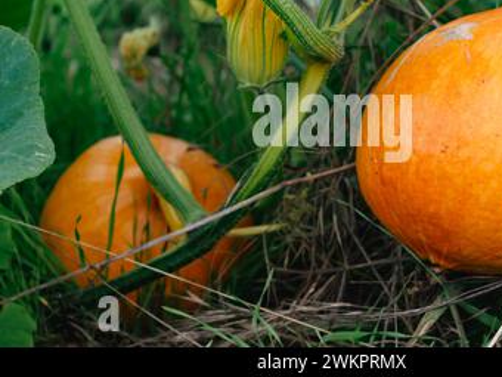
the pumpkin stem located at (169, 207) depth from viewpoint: 1.3 m
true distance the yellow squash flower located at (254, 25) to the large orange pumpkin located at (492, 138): 0.2 m
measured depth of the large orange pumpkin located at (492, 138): 1.2 m
